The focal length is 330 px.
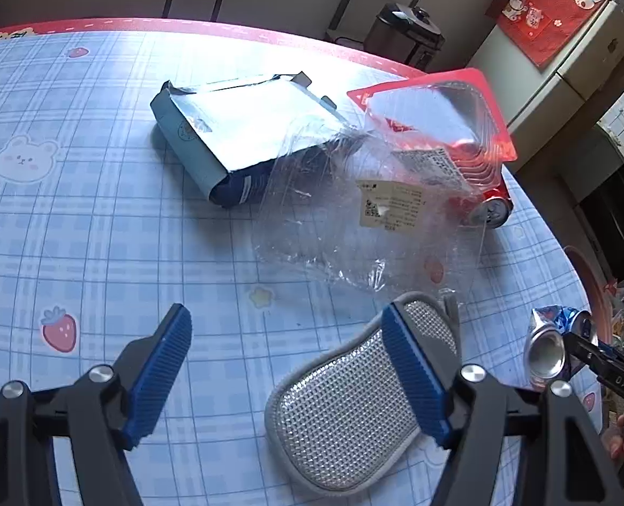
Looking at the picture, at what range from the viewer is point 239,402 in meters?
0.180

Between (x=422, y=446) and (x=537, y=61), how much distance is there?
161.1cm

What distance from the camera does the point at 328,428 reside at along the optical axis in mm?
173

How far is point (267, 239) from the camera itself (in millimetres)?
235

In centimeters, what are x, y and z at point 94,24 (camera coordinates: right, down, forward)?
(-28.5, -29.9, 28.5)

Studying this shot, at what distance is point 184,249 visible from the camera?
0.692 ft

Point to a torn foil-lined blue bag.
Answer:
(235, 129)

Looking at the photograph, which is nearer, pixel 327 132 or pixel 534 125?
pixel 327 132

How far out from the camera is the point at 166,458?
14.8 cm

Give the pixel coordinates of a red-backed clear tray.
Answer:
[428, 118]

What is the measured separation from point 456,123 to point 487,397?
0.783ft

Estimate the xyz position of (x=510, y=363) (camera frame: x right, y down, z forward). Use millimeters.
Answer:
(197, 113, 272)

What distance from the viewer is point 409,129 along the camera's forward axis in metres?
0.263

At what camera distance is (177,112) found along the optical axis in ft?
0.731

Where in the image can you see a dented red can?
(489,206)

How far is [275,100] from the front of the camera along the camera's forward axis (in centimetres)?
28.1

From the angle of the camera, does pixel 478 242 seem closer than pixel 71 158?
No

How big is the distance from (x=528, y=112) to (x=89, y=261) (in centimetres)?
167.0

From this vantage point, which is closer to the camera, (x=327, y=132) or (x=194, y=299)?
(x=194, y=299)

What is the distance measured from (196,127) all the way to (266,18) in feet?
3.921
